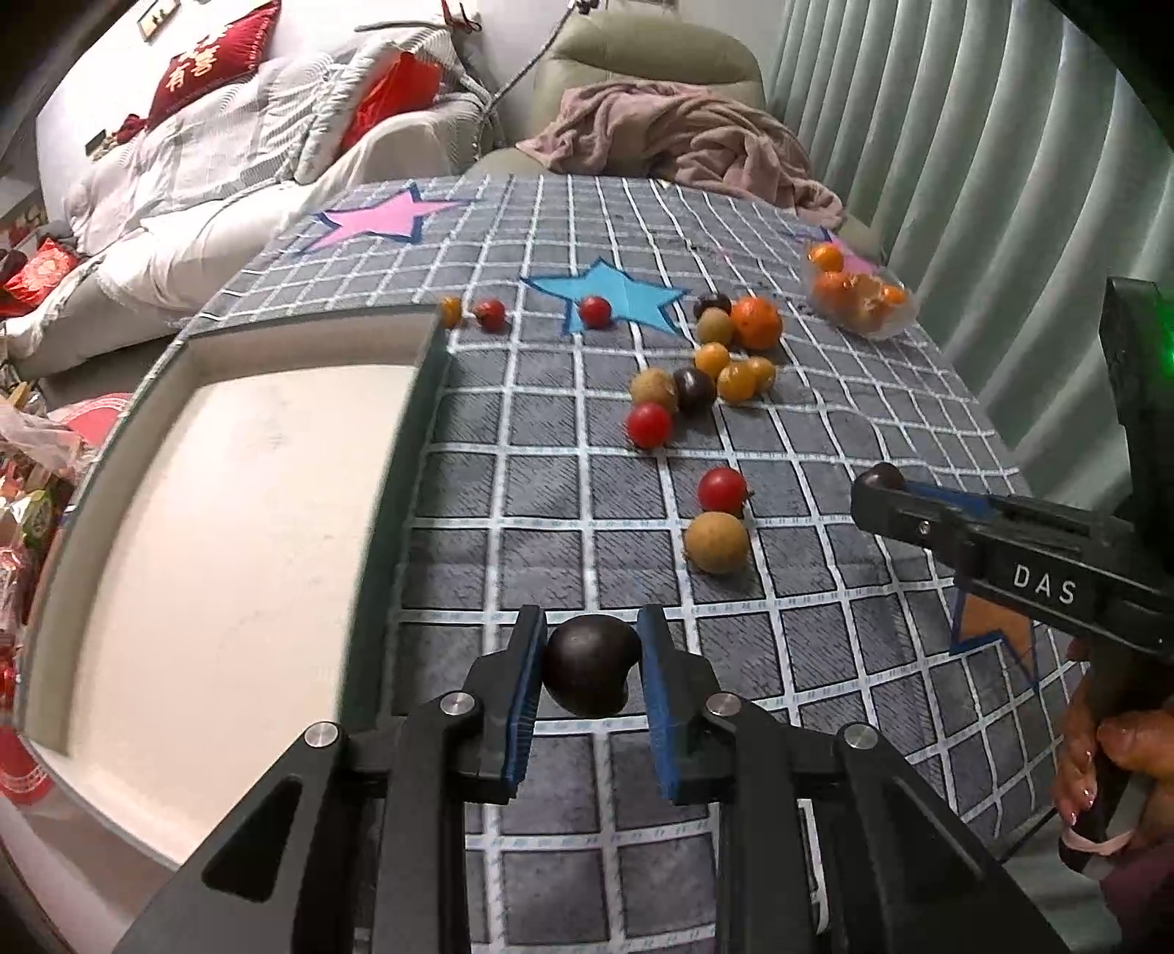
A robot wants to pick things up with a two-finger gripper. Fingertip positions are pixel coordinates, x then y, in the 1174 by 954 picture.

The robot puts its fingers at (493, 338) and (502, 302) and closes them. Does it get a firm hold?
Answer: Yes

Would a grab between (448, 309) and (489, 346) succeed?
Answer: No

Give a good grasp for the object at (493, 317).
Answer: [[465, 335], [510, 303]]

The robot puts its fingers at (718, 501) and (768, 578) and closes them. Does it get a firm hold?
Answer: No

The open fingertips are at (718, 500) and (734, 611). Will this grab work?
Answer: No

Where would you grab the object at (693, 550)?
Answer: [[664, 520], [758, 583]]

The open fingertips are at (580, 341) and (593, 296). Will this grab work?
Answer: Yes

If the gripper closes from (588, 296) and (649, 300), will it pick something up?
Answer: No

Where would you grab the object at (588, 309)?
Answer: [[559, 317], [627, 321]]

